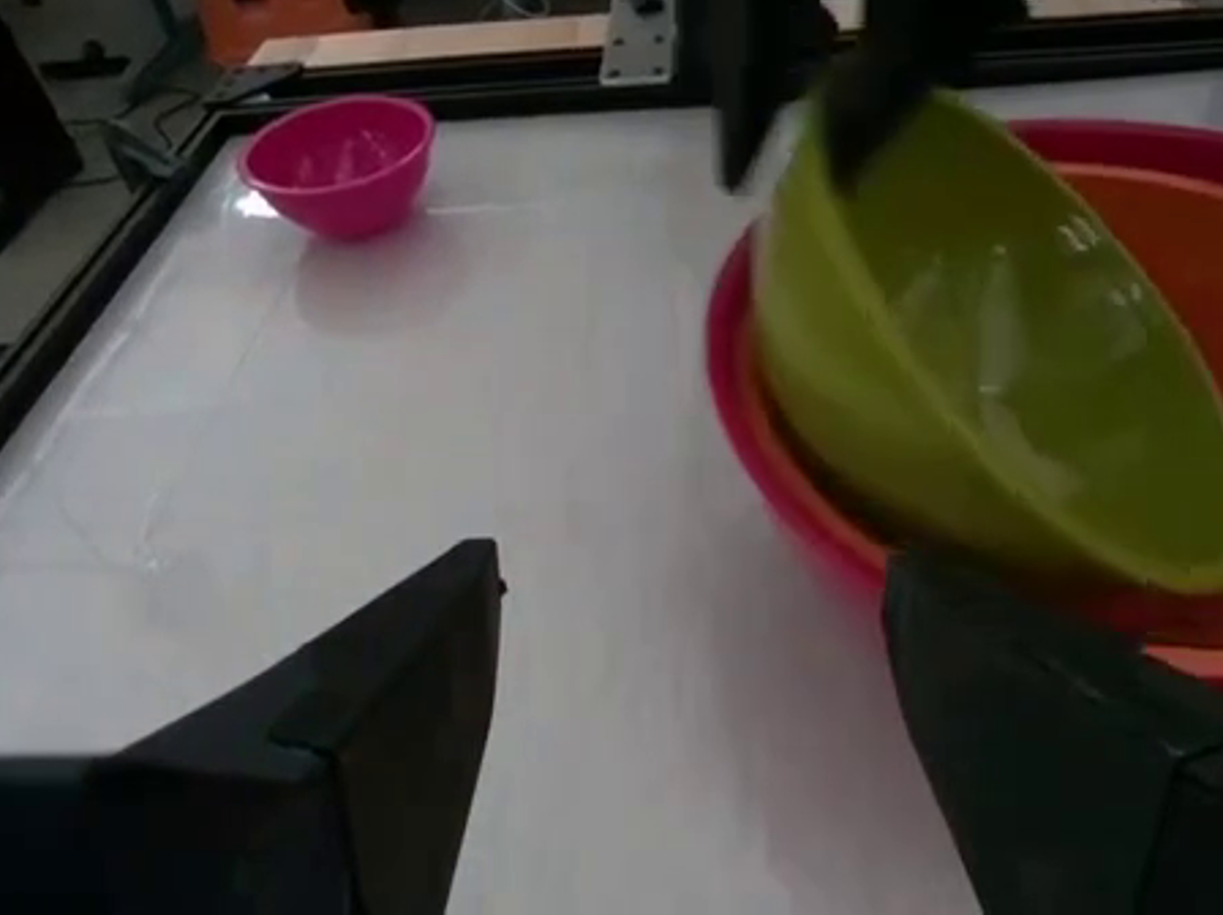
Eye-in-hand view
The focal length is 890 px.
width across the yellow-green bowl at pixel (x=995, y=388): 0.16 meters
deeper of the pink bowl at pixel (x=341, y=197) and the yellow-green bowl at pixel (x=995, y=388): the pink bowl
